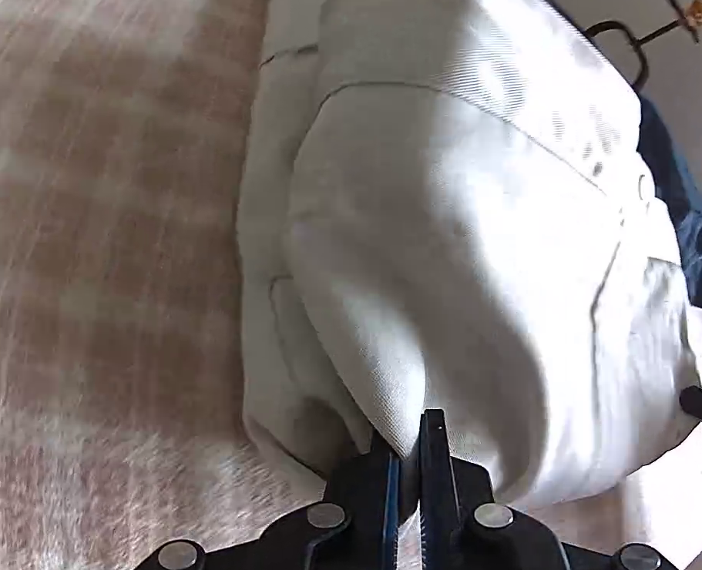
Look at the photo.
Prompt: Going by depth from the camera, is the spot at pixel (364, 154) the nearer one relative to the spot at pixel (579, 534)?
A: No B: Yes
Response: B

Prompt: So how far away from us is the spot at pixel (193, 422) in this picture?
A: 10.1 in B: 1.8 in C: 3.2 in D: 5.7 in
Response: D

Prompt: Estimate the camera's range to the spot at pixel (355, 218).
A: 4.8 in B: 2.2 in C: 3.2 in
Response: A

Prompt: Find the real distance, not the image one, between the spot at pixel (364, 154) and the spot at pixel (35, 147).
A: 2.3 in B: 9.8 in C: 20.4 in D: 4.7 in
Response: D

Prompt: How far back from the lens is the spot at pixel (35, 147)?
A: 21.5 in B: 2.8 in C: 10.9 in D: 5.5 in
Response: D

